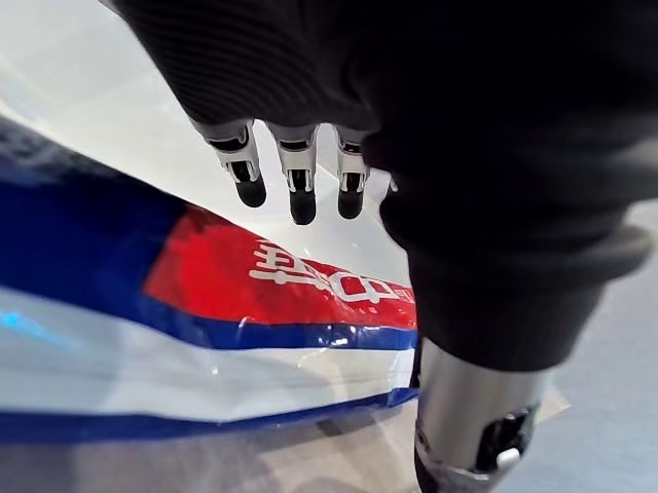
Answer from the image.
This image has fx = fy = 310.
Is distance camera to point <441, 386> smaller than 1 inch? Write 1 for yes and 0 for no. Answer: 0
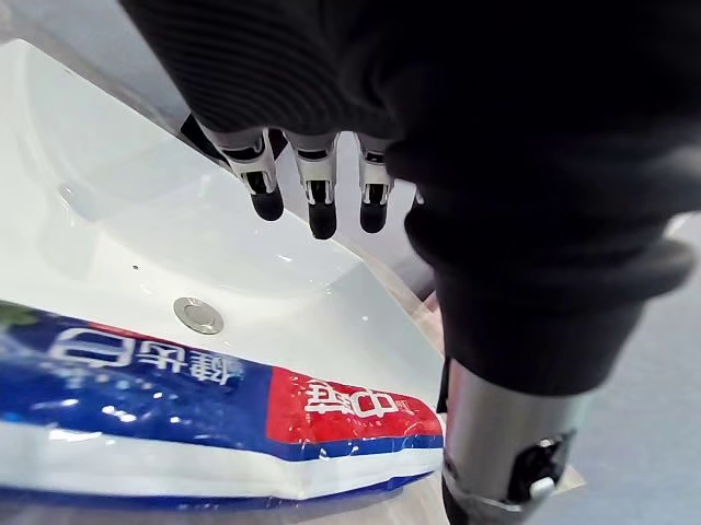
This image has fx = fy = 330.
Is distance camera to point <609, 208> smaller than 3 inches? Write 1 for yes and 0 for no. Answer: 1
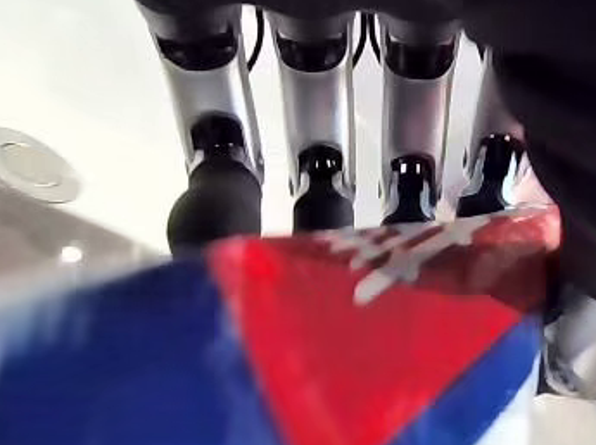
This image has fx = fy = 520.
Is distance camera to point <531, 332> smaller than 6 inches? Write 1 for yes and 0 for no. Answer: 1
